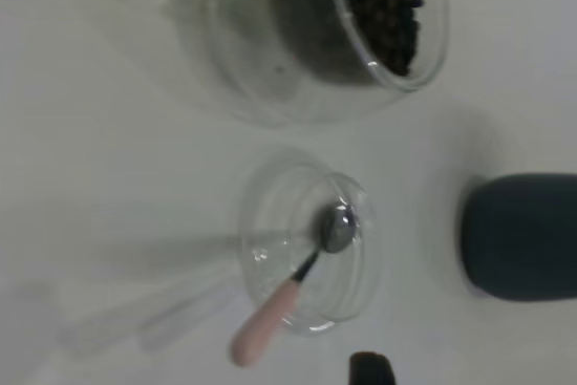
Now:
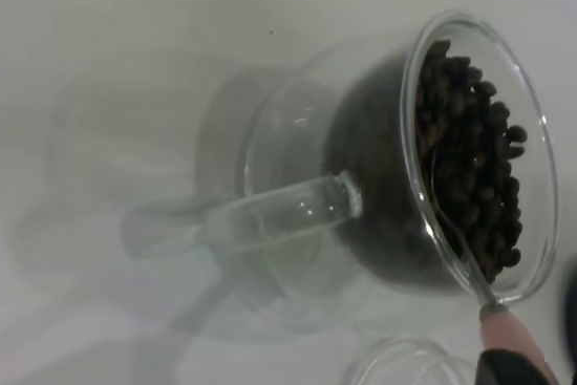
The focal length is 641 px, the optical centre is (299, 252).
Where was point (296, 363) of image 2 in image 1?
[234, 145]
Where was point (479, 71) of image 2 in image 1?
out of view
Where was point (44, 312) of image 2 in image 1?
[52, 10]
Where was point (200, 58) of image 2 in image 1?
out of view
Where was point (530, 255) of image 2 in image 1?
[426, 79]
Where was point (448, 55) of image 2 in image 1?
out of view
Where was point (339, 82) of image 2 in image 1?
out of view
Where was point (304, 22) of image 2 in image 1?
out of view
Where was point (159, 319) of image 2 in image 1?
[135, 58]
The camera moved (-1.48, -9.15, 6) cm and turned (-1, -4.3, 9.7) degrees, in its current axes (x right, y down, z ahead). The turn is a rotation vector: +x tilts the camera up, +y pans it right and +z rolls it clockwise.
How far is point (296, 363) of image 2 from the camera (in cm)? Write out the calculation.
In image 1: (234, 145)
Lens distortion: small
With the camera's turn undone = (234, 145) rotated by (1, 4.3, -9.7) degrees = (264, 143)
Shift in y = 143 − 363 = -220 px
Pixels from centre = 143 − 252 = -109 px
Depth = (focal length × move down − pixels from centre × move ahead) / shift = (641 × (-9.15) − (-109) × 6) / (-220) = (-5865.15 − (-654)) / (-220) = -5211.15 / (-220) = 23.7 cm
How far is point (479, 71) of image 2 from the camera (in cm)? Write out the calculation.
In image 1: out of view, so can't triangulate
Depth by eye ≈ 21.5 cm
